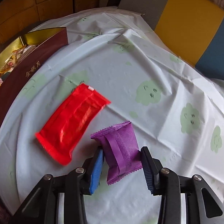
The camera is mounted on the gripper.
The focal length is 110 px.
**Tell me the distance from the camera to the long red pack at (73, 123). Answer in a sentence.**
The camera is 0.139m from the long red pack at (73, 123).

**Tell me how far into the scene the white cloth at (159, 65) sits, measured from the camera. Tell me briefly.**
Roughly 0.223m from the viewpoint.

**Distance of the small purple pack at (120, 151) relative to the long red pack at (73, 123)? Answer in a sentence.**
The distance is about 0.072m.

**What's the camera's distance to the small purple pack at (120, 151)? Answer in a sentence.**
It's roughly 0.106m from the lens.

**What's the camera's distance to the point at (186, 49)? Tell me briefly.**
Looks like 0.552m.

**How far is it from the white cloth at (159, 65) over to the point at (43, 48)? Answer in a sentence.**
I'd say 0.257m.

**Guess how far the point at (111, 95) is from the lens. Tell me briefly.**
Roughly 0.179m from the viewpoint.

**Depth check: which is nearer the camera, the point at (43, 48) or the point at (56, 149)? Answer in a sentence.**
The point at (56, 149) is closest.

